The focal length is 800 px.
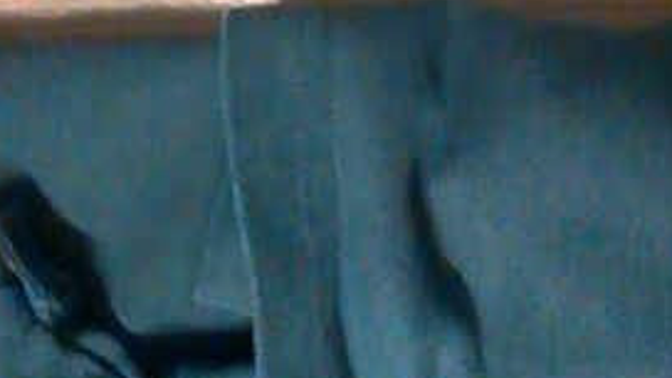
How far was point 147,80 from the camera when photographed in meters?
0.180

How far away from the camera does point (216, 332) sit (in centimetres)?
17.9

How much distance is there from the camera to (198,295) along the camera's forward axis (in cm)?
17.6

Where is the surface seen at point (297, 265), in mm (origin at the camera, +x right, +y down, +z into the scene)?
(-7, 14, 151)

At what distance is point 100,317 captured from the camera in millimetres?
183

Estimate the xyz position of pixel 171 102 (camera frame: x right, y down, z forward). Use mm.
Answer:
(-34, -18, 177)

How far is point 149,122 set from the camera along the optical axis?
17.9cm

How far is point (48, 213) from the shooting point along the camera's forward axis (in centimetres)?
18.6

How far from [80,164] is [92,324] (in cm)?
3.5

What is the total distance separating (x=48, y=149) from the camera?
0.186m

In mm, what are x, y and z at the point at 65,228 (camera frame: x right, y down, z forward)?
(-58, 9, 185)

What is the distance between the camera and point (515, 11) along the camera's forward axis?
0.564 ft

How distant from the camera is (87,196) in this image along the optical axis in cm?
18.4
